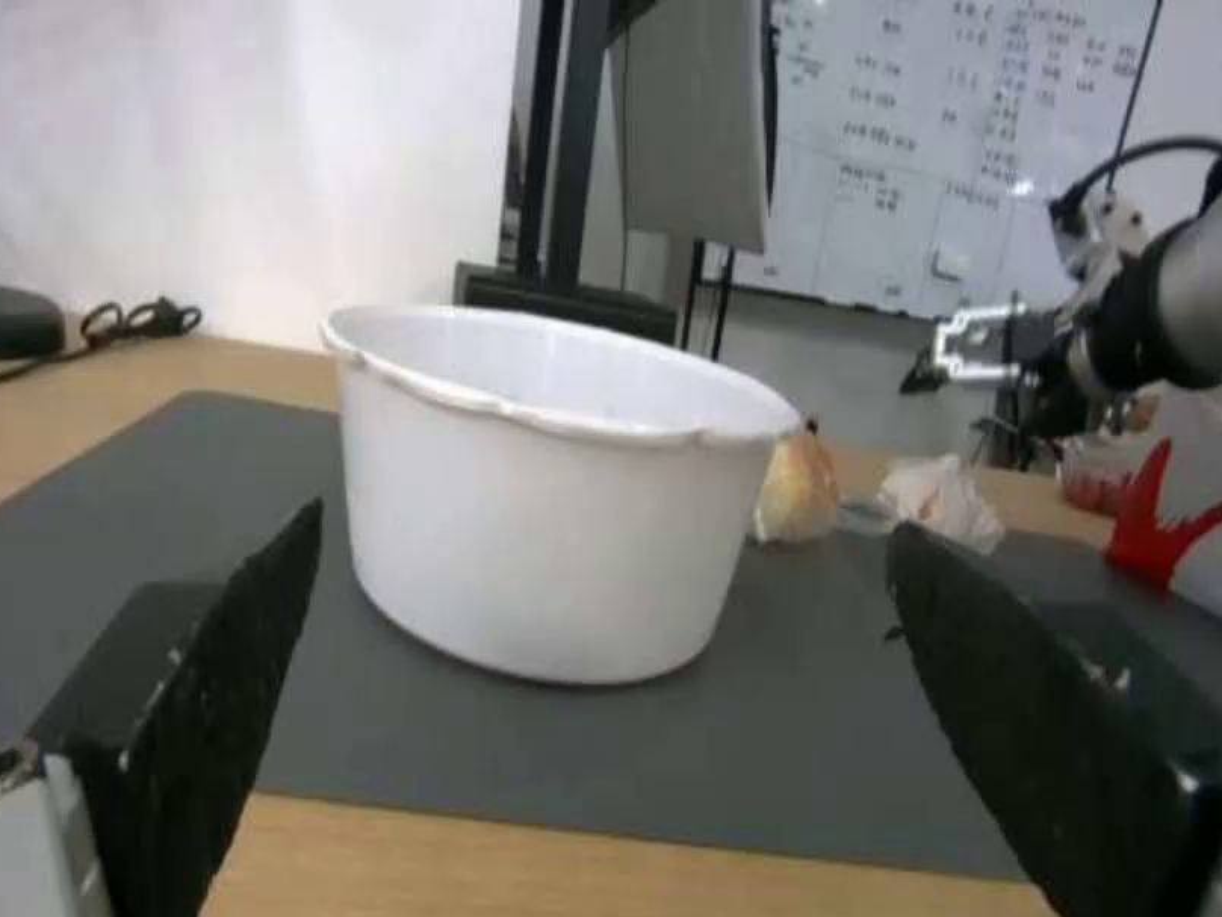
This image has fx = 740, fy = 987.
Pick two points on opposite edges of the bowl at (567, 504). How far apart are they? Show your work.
Physical size: about 17.4 cm
Opposite edges: (342, 462), (744, 538)
Apparent size = sqrt((744 - 342)^2 + (538 - 462)^2) = 409 px
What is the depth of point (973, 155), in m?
2.795
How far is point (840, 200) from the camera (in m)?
2.797
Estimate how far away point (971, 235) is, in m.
2.884
